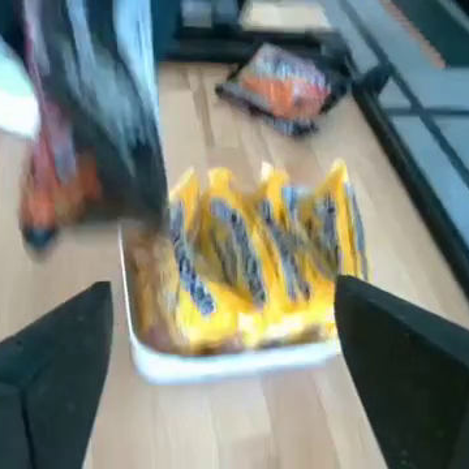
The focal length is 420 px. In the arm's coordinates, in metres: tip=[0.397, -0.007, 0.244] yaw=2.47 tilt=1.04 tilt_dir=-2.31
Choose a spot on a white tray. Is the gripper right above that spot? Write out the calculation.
White tray: at (193, 362)
Spot straight below the gripper: below the picture
Offset right in the picture ≈ 0.023 m
Offset up in the picture ≈ 0.060 m
Picture right, in the arm's axes = (cos(yaw), sin(yaw)) = (cos(2.47), sin(2.47)) = (-0.783, 0.622)
Picture up, in the arm's axes = (-sin(yaw), cos(yaw)) = (-0.622, -0.783)
Move = offset right × picture right + offset up × picture up = 0.023 × (-0.783, 0.622) + 0.060 × (-0.622, -0.783) = (-0.055, -0.033) m
Target = tip + move = (0.397, -0.007) + (-0.055, -0.033) = (0.342, -0.040) m
Distance to move = √((-0.055)² + (-0.033)²) = 0.064 m
Lined up (within 0.02 m)? 0.064 ≥ 0.02, so no
